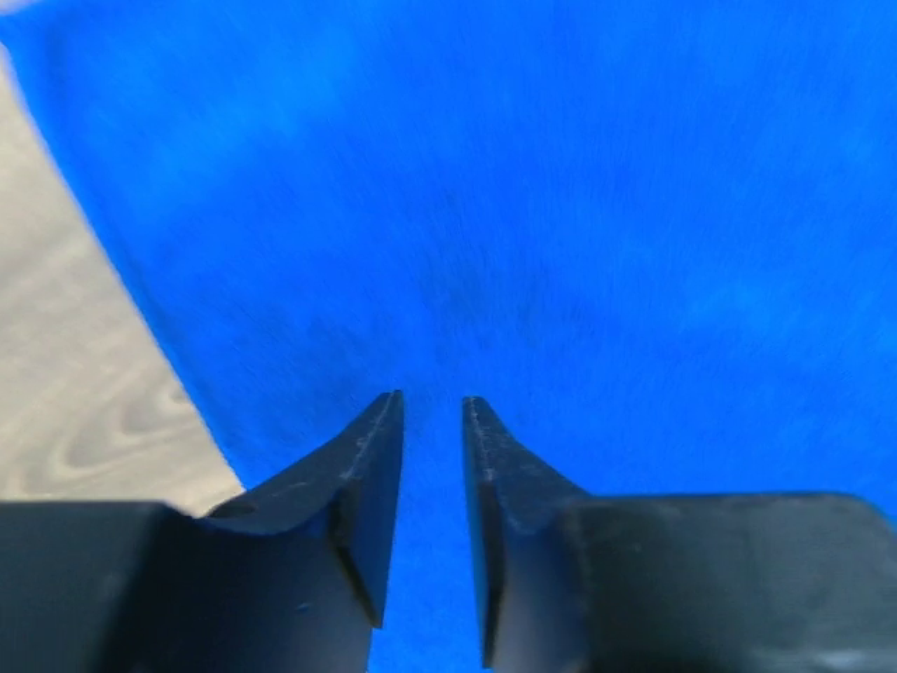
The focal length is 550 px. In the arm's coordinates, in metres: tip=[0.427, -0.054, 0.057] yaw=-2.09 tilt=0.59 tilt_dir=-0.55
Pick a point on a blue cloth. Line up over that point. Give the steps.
Blue cloth: pixel (606, 218)
Spot straight below the gripper: (433, 355)
Error right in the image ~ 0.057 m
Error up in the image ~ 0.046 m
Image right, in the arm's axes = (cos(yaw), sin(yaw)) = (cos(-2.09), sin(-2.09)) = (-0.496, -0.868)
Image up, in the arm's axes = (-sin(yaw), cos(yaw)) = (0.868, -0.496)
Move = error right * image right + error up * image up = 0.057 * (-0.496, -0.868) + 0.046 * (0.868, -0.496) = (0.012, -0.072) m
Goal = tip + move = (0.427, -0.054) + (0.012, -0.072) = (0.439, -0.126) m
Distance to move = sqrt(0.012**2 + (-0.072)**2) = 0.073 m
Lined up before the move (within 0.02 m)? 0.073 >= 0.02, so no
